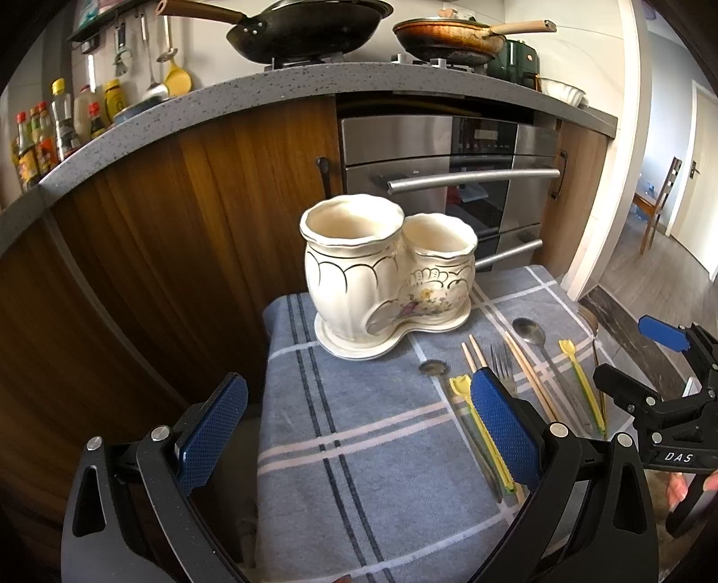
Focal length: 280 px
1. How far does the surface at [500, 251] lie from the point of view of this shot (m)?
Around 0.665 m
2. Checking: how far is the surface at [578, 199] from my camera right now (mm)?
Around 693 mm
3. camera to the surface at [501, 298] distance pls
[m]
Around 0.350 m
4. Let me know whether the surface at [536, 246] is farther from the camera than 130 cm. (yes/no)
No
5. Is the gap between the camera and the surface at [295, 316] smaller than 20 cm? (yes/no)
No
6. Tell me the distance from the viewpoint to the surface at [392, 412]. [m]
Around 0.249 m
